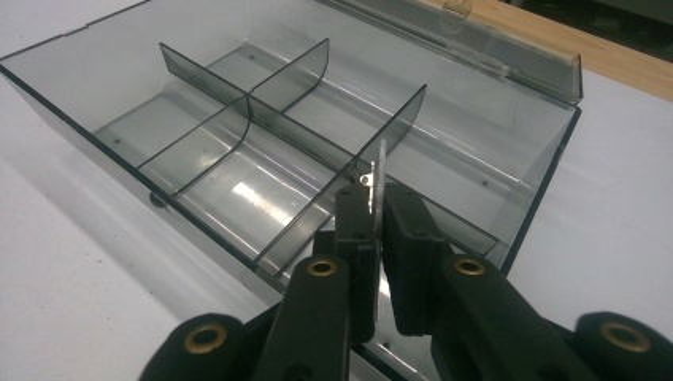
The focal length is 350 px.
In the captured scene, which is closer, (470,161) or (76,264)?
(76,264)

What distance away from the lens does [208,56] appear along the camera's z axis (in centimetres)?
19.7

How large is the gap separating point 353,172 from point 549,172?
6.8cm

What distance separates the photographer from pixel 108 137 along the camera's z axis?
0.540ft

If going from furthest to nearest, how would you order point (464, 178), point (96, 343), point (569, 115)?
point (464, 178) > point (569, 115) > point (96, 343)

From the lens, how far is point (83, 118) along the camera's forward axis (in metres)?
0.16

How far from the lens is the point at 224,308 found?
123mm

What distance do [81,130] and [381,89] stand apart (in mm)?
134

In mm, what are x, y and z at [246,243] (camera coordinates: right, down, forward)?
(-35, 21, 137)

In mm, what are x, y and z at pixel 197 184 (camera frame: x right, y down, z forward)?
(-61, -2, 151)

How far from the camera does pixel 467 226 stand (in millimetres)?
120

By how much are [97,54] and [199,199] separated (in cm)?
7.7

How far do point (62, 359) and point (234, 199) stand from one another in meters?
0.08

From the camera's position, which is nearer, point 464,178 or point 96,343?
point 96,343

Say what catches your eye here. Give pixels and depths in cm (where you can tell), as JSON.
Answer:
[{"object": "box", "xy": [491, 135], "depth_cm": 16.1}, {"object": "thin clear divider plate", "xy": [381, 170]}]

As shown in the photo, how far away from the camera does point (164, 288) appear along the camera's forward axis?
126 millimetres

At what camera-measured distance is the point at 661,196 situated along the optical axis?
0.17 metres

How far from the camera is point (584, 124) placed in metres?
0.20
